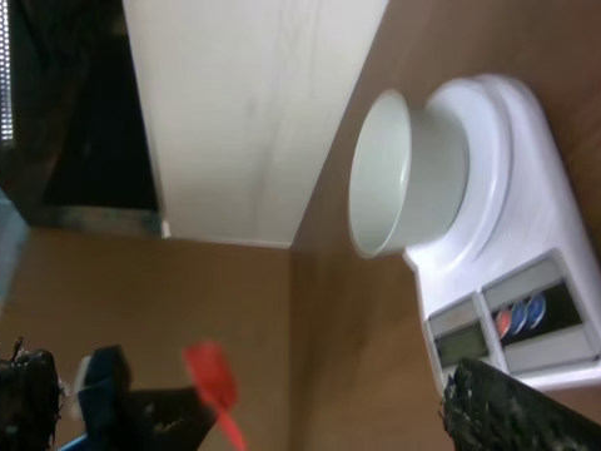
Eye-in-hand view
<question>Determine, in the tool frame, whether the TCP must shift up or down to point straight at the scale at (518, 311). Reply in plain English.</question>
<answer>For pointing at the scale at (518, 311), the required vertical shift in the end effector's frame is down.</answer>
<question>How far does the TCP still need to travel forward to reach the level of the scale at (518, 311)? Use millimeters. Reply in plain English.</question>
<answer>Counting only the direction the gripper points, the scale at (518, 311) is ahead of the jaw tips by 123 mm.</answer>
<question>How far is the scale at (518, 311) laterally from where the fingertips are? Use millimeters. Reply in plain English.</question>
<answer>The horizontal offset in the image from the tool tip to the scale at (518, 311) is 151 mm right.</answer>
